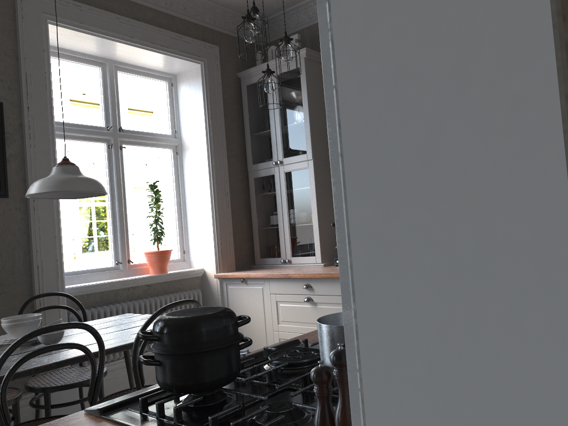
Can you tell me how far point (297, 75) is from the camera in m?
4.36

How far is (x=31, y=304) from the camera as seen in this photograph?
10.5 ft

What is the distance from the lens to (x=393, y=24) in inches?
15.0

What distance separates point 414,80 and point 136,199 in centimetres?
847

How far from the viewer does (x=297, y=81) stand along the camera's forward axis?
14.3 ft

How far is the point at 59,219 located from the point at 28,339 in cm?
184

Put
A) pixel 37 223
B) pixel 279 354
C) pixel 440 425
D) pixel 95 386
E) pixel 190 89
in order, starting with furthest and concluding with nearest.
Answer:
1. pixel 190 89
2. pixel 37 223
3. pixel 95 386
4. pixel 279 354
5. pixel 440 425

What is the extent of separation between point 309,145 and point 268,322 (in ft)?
5.08

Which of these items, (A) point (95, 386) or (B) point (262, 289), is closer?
(A) point (95, 386)

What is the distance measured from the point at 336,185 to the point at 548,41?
8.7 inches

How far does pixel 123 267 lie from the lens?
4.13 meters

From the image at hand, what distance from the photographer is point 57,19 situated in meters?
3.47

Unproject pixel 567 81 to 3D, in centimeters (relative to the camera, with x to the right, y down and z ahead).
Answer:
(16, -8, 31)

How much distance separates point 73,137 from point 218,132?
1.23 metres

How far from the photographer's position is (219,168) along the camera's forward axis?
4523 mm

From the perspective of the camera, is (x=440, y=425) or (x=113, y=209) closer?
(x=440, y=425)

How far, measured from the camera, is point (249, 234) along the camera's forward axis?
15.7 ft

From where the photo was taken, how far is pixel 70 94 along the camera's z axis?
7.58 metres

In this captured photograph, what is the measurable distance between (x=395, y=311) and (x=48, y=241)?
3.41 meters

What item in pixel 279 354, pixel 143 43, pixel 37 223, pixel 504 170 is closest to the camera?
pixel 504 170

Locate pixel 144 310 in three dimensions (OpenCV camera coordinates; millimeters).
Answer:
(-1310, 798, 4005)

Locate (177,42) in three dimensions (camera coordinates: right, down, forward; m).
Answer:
(-1.11, -1.48, 4.27)

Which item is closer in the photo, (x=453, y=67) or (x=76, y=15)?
(x=453, y=67)
